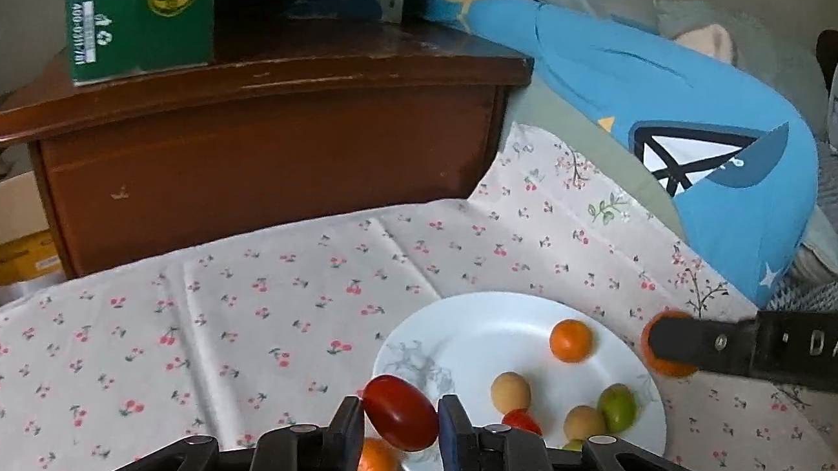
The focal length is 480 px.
<question>To get rid of the part of the cherry-print cloth near 237,339 with a single half-width crop, which side should I cut away, right or left?</question>
<answer>left</answer>
<question>If the orange near 571,342 is ranked as less distant from the camera than the red tomato near 398,409, is that ranking wrong or correct?</question>
<answer>wrong</answer>
